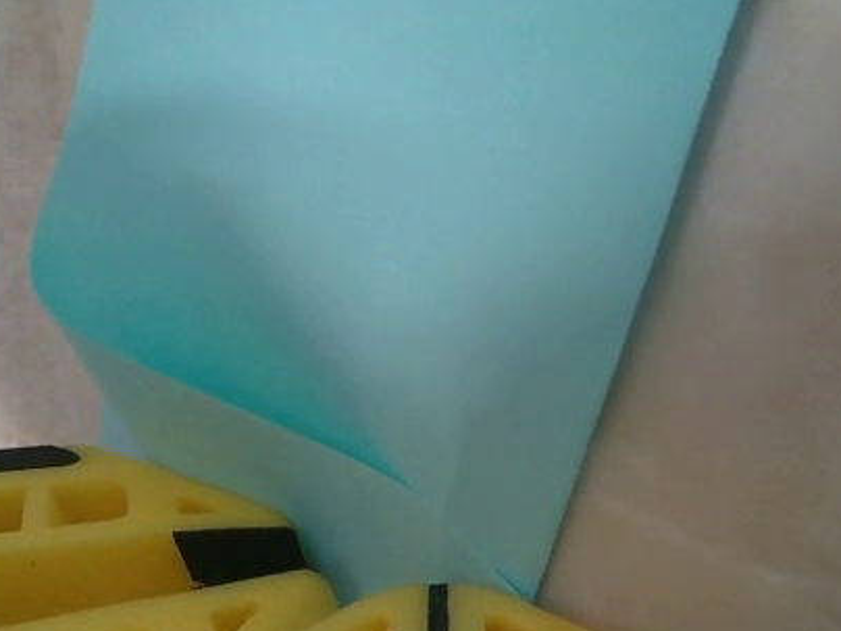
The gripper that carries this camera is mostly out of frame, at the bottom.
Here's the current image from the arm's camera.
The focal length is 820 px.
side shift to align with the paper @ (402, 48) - left: 0.4 cm
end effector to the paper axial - 2.7 cm
